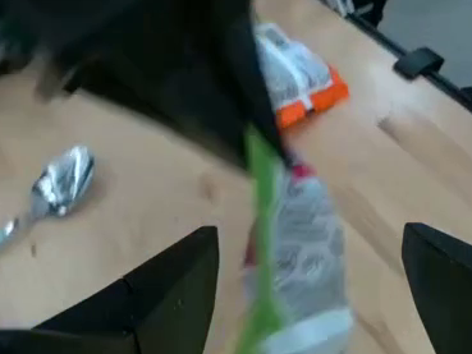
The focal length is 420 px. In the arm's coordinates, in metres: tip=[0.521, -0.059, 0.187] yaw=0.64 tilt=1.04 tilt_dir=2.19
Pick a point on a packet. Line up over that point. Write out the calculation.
Packet: at (293, 340)
Spot straight below the gripper: (296, 289)
Offset right in the picture ≈ 0.000 m
Offset up in the picture ≈ -0.014 m
Picture right, in the arm's axes = (cos(yaw), sin(yaw)) = (cos(0.64), sin(0.64)) = (0.802, 0.597)
Picture up, in the arm's axes = (-sin(yaw), cos(yaw)) = (-0.597, 0.802)
Move = offset right * picture right + offset up * picture up = 0.000 * (0.802, 0.597) + (-0.014) * (-0.597, 0.802) = (0.008, -0.011) m
Target = tip + move = (0.521, -0.059) + (0.008, -0.011) = (0.529, -0.070) m
Distance to move = sqrt(0.008^2 + (-0.011)^2) = 0.014 m
Lined up already (within 0.02 m)? 0.014 < 0.02, so yes
